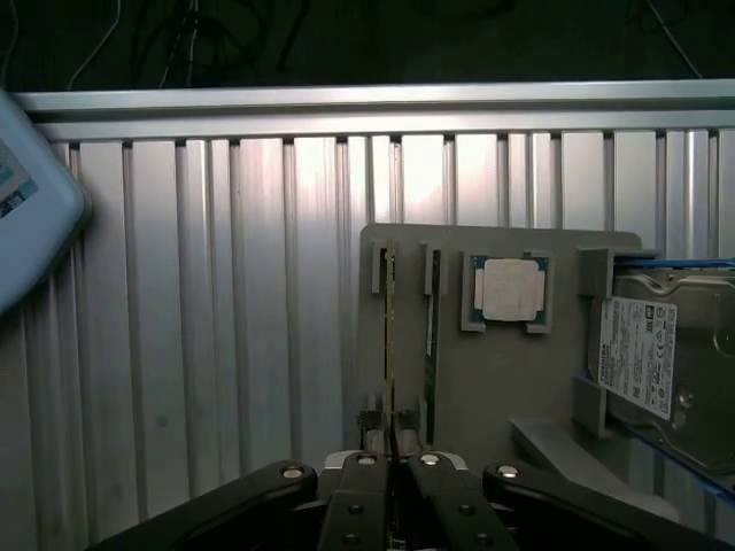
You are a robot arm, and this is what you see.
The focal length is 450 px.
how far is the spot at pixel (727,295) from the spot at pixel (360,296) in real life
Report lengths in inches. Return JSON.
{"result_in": 8.3}
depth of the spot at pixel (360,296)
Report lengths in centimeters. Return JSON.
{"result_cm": 32.9}
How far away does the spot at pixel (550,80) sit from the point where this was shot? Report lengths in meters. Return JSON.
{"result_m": 1.143}
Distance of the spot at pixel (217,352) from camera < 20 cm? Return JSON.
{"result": false}
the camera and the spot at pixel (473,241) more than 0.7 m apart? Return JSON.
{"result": false}
